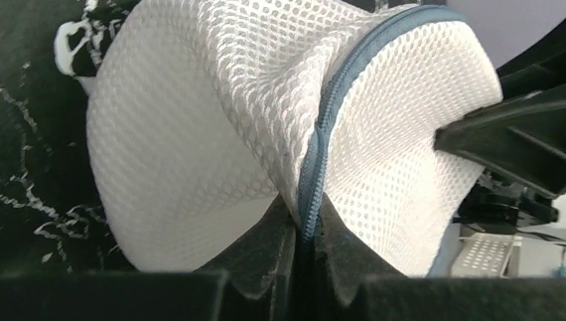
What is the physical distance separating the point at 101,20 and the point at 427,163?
15.8cm

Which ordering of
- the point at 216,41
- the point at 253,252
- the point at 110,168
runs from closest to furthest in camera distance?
1. the point at 253,252
2. the point at 216,41
3. the point at 110,168

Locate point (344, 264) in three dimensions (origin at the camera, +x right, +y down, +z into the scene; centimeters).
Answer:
(1.2, 2.0, 8.1)

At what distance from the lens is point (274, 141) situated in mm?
113

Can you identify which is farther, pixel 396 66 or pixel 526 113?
pixel 526 113

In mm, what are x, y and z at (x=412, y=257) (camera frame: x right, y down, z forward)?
(64, 48, 209)

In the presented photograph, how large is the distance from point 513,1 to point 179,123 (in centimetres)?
60.5

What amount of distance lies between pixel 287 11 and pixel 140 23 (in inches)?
1.99

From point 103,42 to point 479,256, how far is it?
2.532ft

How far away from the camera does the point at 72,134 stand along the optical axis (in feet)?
0.571

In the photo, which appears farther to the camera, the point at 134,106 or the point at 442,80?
the point at 442,80

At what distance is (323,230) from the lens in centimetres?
10.3

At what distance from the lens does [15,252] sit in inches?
6.36

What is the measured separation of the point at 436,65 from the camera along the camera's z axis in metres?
0.163

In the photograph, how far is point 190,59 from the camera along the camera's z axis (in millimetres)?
140

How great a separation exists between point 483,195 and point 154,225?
1.176ft

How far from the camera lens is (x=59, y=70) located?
0.167 meters

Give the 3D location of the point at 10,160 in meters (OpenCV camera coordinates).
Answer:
(-0.096, 0.000, 0.157)

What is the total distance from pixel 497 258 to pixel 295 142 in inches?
30.64

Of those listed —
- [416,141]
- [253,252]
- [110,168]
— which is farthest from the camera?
[416,141]

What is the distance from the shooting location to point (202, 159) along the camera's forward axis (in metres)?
0.148

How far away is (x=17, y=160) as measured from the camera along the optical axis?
0.159 metres

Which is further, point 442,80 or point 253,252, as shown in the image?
point 442,80
